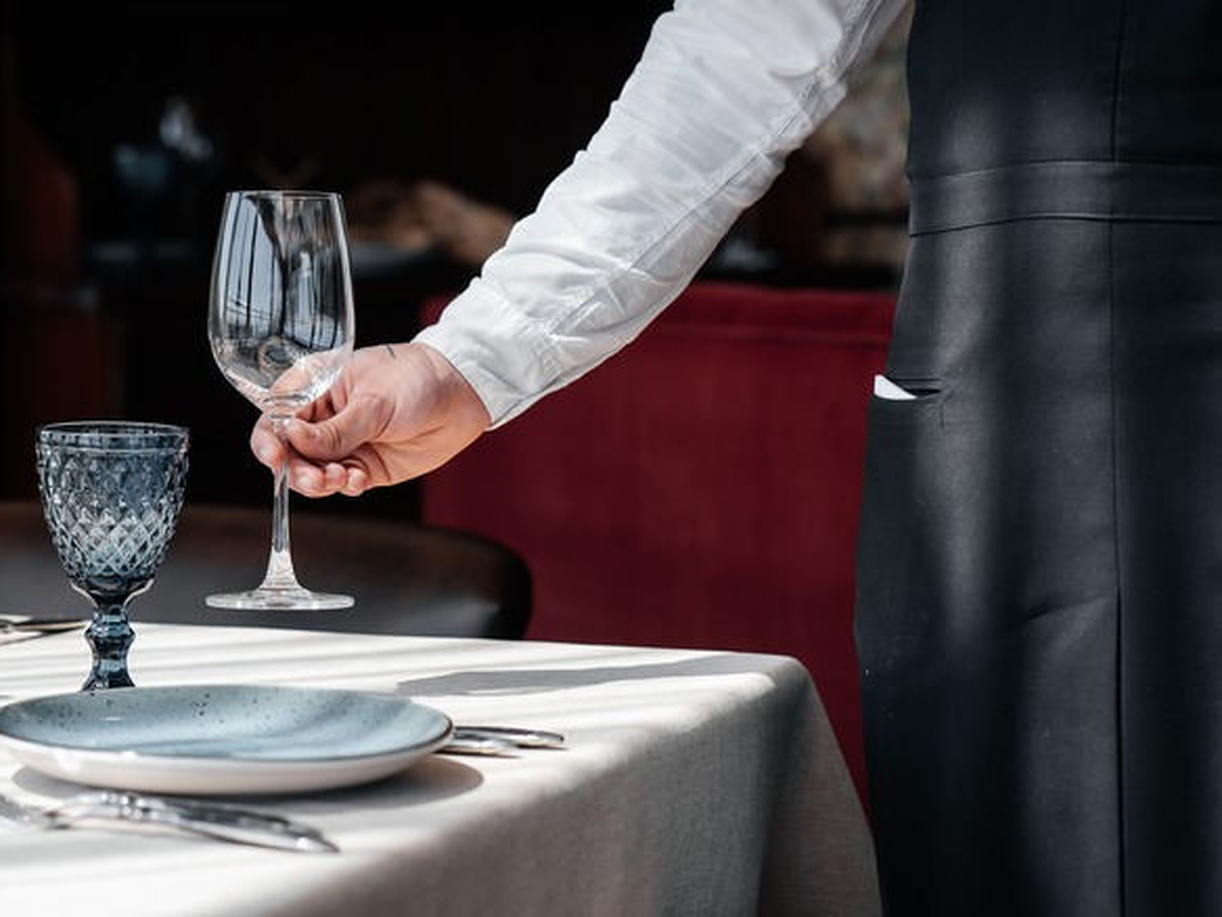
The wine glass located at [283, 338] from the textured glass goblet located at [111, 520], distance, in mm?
around 157 mm
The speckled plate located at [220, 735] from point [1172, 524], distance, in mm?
around 685 mm
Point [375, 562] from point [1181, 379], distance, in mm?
around 768 mm
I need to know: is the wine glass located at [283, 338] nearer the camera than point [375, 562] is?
yes
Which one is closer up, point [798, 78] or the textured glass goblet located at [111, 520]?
the textured glass goblet located at [111, 520]
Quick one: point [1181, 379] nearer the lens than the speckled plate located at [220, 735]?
no
